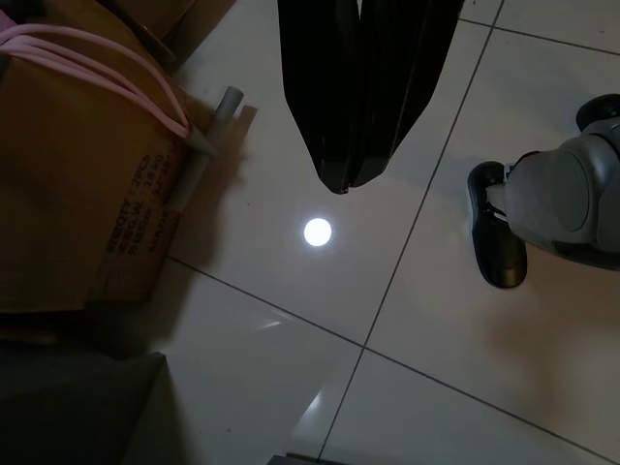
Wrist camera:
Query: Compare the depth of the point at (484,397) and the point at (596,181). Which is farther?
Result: The point at (484,397).
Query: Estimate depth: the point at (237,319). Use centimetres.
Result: 66.4 cm.
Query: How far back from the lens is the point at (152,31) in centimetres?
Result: 64.8 cm.
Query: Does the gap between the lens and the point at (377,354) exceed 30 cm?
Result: Yes.
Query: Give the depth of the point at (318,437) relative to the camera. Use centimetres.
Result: 61.8 cm.
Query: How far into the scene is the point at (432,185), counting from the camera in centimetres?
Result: 63.5 cm.
